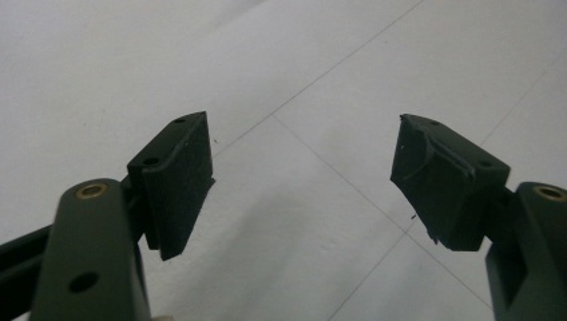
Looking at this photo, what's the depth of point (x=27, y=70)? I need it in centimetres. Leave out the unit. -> 18.4
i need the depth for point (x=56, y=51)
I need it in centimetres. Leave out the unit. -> 19.2
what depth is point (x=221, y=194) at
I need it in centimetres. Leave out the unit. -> 14.3
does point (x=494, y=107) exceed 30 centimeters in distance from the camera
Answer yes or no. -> no
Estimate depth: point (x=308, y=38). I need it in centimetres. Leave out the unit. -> 19.4
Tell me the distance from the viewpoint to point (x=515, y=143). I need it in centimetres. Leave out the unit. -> 15.3
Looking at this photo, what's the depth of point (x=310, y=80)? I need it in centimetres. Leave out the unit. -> 17.7
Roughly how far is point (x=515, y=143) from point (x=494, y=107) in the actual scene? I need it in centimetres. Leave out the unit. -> 2.3
